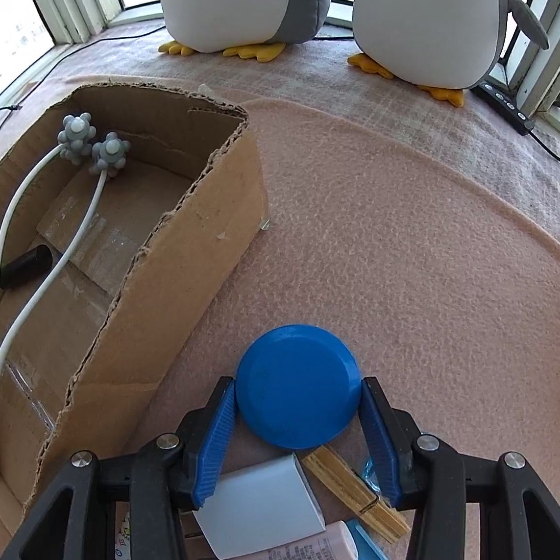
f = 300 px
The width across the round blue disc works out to 4.8 cm.
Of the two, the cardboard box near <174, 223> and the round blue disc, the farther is the round blue disc.
